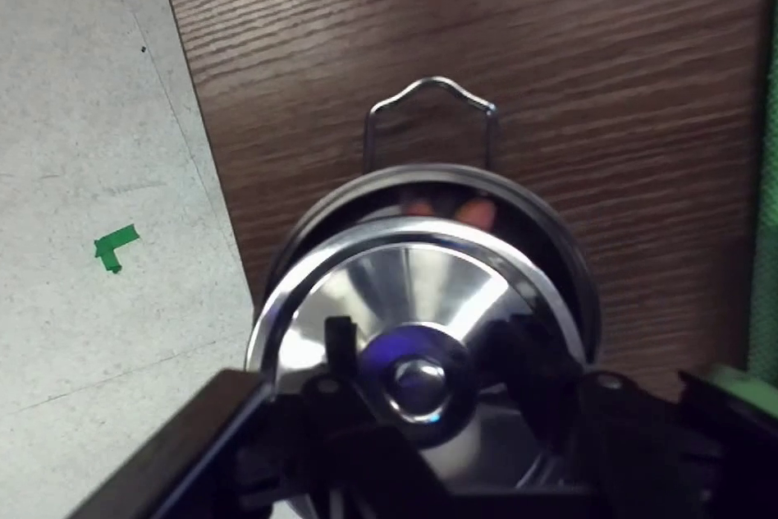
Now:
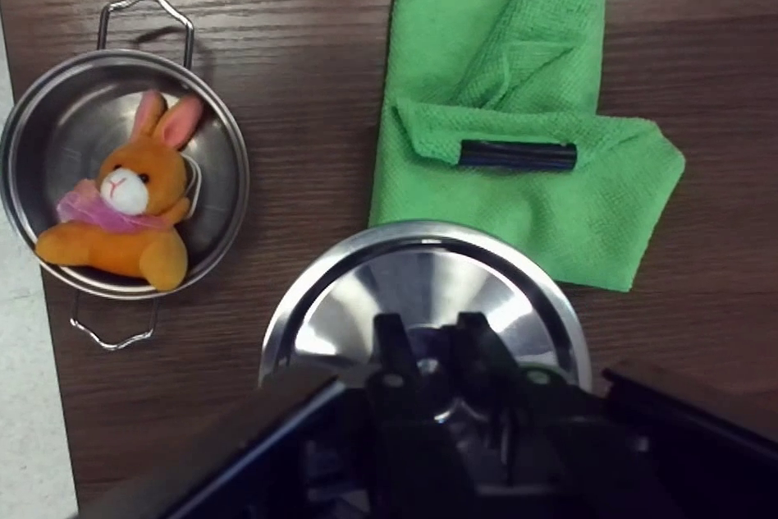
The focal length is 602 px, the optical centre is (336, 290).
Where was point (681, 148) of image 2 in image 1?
out of view
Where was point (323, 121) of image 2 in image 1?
[666, 240]
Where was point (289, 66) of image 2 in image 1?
[613, 175]
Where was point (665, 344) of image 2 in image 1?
out of view
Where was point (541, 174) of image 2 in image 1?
out of view
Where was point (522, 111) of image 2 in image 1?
out of view
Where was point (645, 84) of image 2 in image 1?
out of view
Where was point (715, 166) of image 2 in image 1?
out of view
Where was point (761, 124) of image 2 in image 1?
out of view
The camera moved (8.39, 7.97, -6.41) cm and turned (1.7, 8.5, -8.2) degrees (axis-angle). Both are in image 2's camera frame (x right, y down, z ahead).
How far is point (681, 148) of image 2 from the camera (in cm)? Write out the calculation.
Same point in image 1: out of view, so can't triangulate
Depth ~ 28.6 cm
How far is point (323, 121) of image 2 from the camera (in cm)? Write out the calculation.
Same point in image 1: (666, 240)
Lens distortion: small
With the camera's turn undone = (666, 240) rotated by (-1.7, -8.5, 8.2) degrees = (560, 299)
Parallax in x = 560 - 323 = 237 px
Pixels from centre = 560 - 336 = 224 px
Depth = (focal length * move right - pixels from centre * move ahead) / parallax = (602 * 8.39 - 224 * (-6.41)) / 237 = (5050.78 - (-1435.84)) / 237 = 6486.62 / 237 = 27.4 cm
